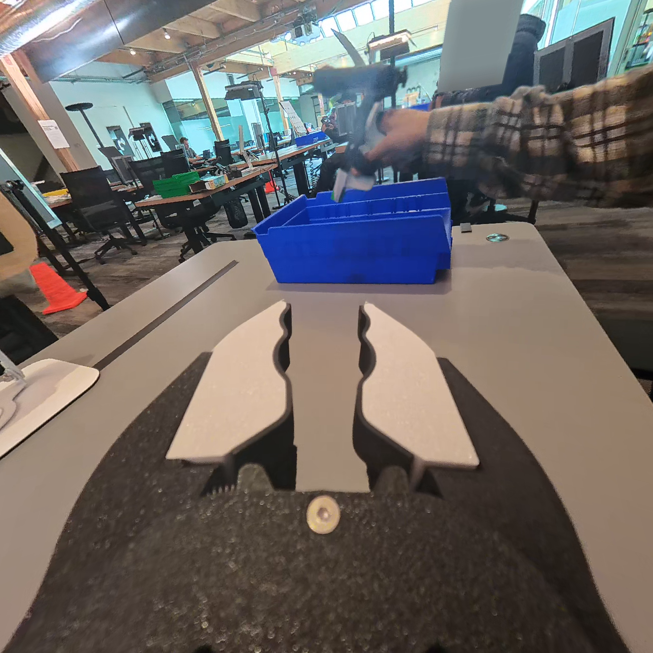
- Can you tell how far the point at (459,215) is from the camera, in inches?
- 80.9in
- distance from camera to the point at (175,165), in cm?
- 374.1cm
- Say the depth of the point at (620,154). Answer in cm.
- 32.2cm
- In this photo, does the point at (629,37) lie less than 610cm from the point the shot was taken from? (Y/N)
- Y
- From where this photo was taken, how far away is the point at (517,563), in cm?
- 4.4cm
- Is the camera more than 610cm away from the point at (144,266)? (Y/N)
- N
